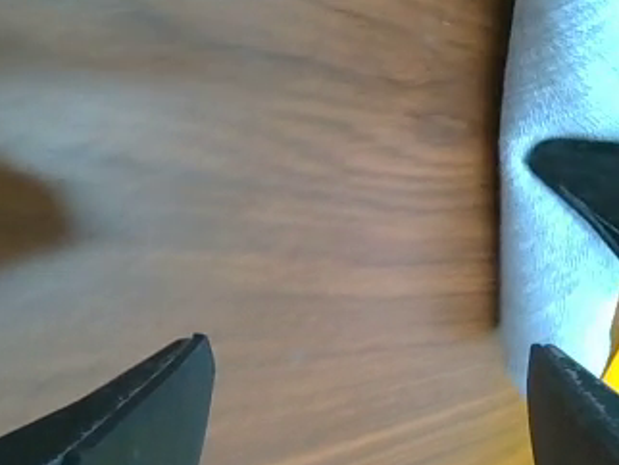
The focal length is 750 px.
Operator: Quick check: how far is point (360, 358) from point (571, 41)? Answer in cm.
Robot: Around 12.5 centimeters
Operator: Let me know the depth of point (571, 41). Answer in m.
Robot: Around 0.187 meters
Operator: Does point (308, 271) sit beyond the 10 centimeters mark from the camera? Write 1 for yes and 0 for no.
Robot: 1
